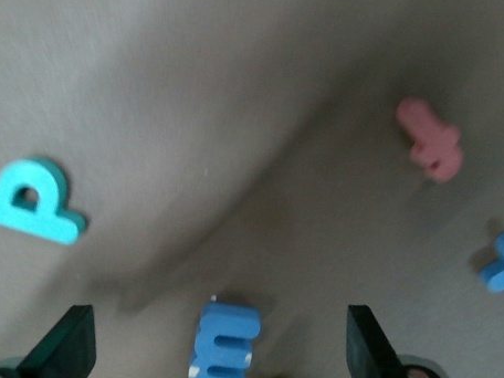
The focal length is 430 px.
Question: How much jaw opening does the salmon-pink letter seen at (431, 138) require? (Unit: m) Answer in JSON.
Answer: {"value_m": 0.018}

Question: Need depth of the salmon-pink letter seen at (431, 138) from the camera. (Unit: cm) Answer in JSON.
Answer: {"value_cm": 15.8}

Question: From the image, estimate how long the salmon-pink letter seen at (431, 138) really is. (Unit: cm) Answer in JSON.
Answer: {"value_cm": 3.4}

